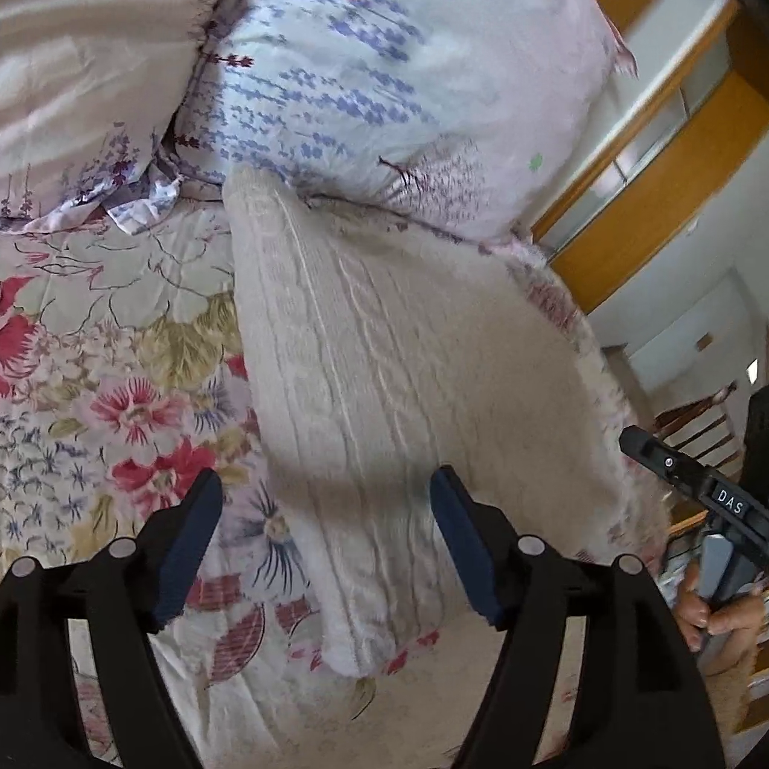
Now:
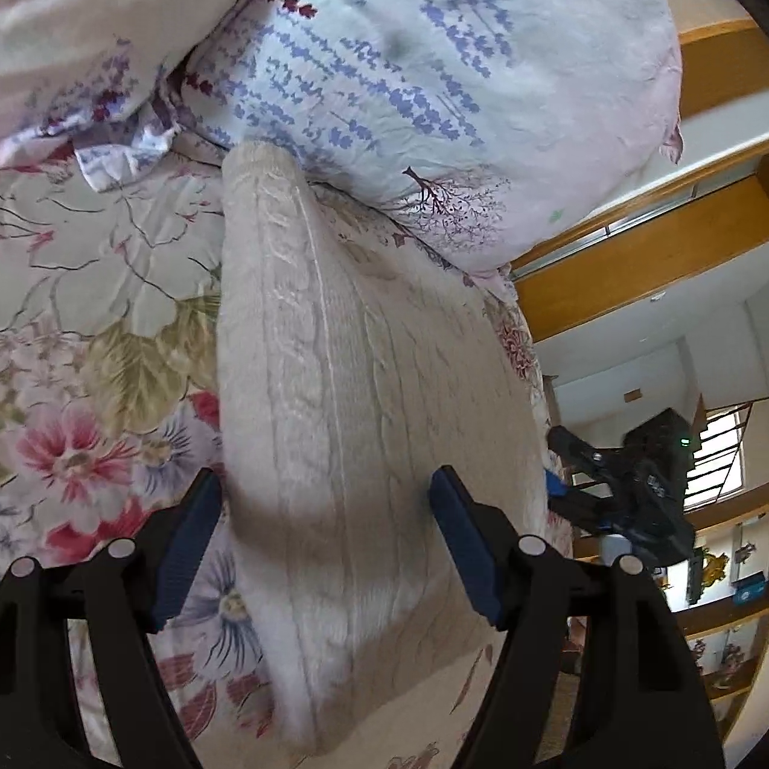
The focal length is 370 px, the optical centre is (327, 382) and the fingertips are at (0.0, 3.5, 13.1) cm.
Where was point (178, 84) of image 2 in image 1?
[172, 146]
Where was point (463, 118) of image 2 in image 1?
[404, 100]
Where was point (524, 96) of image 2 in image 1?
[447, 64]
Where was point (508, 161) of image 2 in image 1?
[464, 124]
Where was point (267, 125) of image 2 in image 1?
[250, 158]
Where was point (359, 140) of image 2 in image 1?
[327, 148]
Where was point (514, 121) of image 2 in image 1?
[450, 88]
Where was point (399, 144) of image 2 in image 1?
[363, 140]
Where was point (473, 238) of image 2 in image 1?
[467, 206]
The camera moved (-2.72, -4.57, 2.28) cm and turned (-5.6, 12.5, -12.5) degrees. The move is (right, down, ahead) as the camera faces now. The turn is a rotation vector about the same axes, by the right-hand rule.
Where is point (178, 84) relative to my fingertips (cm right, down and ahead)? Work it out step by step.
In image 1: (172, 146)
Lens distortion: too large to triangulate
Depth by eye ~ 13.6 cm
Right of the camera ~ -7.9 cm
Down from the camera ~ -15.8 cm
From the fingertips = (right, down, depth) - fingertips = (-7.9, -15.8, 13.6) - (0.0, 3.5, 13.1) = (-7.9, -19.3, 0.5) cm
Is that point where the fingertips would close? no
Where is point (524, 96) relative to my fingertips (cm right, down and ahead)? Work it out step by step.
In image 1: (447, 64)
Lens distortion: large, but it has little effect on this depth
Without the rotation = (447, 64) rotated by (5.6, -12.5, 12.5) degrees = (439, 47)
Parallax in x = 439 - 524 = -85 px
Pixels from centre = 439 - 327 = 112 px
Depth = (focal length * move right - pixels from centre * move ahead) / parallax = (370 * (-2.72) - 112 * 2.28) / (-85) = (-1006.4 - 255.36) / (-85) = -1261.76 / (-85) = 14.8 cm
Right of the camera ~ 11.9 cm
Down from the camera ~ -17.2 cm
From the fingertips = (right, down, depth) - fingertips = (11.9, -17.2, 14.8) - (0.0, 3.5, 13.1) = (11.9, -20.7, 1.7) cm
Is that point where the fingertips would close? no
